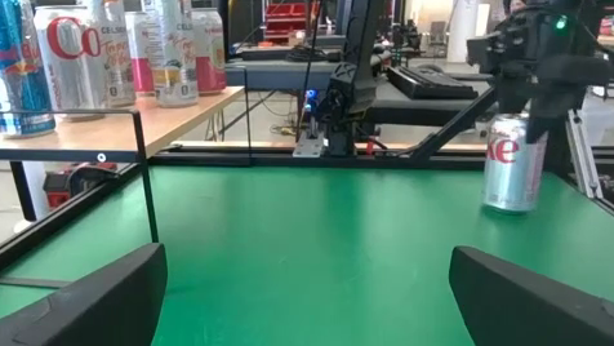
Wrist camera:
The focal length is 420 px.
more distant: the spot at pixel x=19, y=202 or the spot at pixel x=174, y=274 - the spot at pixel x=19, y=202
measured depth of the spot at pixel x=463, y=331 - 34.9 cm
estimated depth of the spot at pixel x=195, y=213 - 56.8 cm
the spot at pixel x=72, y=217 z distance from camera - 54.8 cm
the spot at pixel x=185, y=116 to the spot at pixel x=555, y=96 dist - 42.1 cm
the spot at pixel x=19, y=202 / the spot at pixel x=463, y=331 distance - 290.5 cm
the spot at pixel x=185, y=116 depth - 47.2 cm
